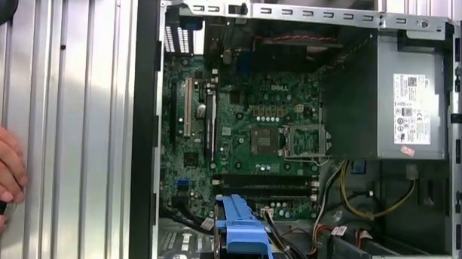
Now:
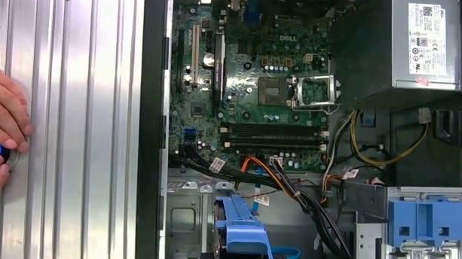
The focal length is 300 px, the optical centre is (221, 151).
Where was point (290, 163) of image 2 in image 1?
[281, 213]
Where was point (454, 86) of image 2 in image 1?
[437, 155]
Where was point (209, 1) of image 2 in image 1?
[201, 53]
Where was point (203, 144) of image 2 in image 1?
[195, 195]
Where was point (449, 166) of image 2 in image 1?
[434, 228]
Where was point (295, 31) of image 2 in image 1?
[286, 80]
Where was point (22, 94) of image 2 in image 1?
[19, 146]
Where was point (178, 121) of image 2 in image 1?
[172, 172]
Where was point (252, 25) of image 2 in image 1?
[244, 75]
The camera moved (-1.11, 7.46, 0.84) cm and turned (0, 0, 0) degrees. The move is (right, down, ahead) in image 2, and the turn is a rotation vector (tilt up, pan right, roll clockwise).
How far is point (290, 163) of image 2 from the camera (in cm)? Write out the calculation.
In image 1: (281, 213)
Lens distortion: small
With the camera's turn undone = (281, 213) rotated by (0, 0, 0) degrees = (281, 213)
Disparity in y = 213 − 163 = 50 px
Pixels from centre = 213 − 151 = 62 px
Depth = (focal length × move down − pixels from centre × move ahead) ÷ disparity = (300 × 7.46 − 62 × 0.84) ÷ 50 = (2238 − 52.08) ÷ 50 = 2185.92 ÷ 50 = 43.7 cm
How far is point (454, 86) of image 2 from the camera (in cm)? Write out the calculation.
In image 1: (437, 155)
Lens distortion: small
With the camera's turn undone = (437, 155) rotated by (0, 0, 0) degrees = (437, 155)
Disparity in y = 155 − 86 = 69 px
Pixels from centre = 155 − 151 = 4 px
Depth = (focal length × move down − pixels from centre × move ahead) ÷ disparity = (300 × 7.46 − 4 × 0.84) ÷ 69 = (2238 − 3.36) ÷ 69 = 2234.64 ÷ 69 = 32.4 cm
